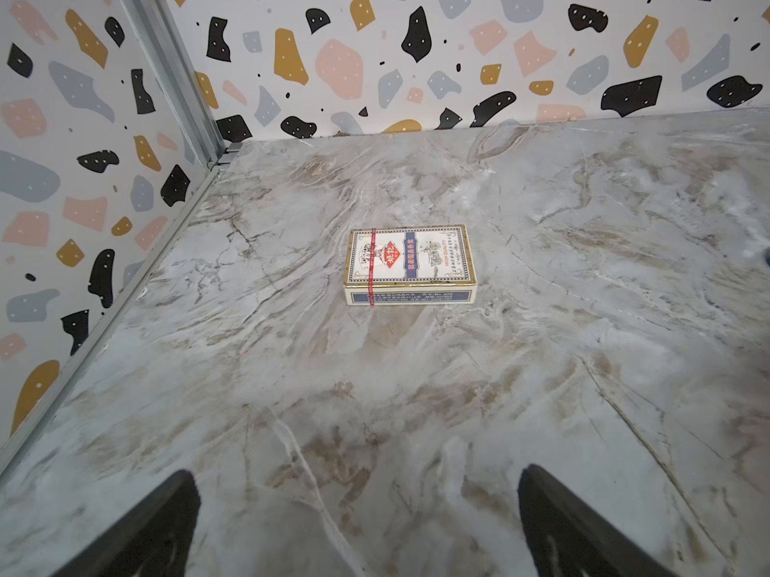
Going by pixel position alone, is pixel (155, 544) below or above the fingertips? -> below
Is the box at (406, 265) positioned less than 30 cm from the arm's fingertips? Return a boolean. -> true
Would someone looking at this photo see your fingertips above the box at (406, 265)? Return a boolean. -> false
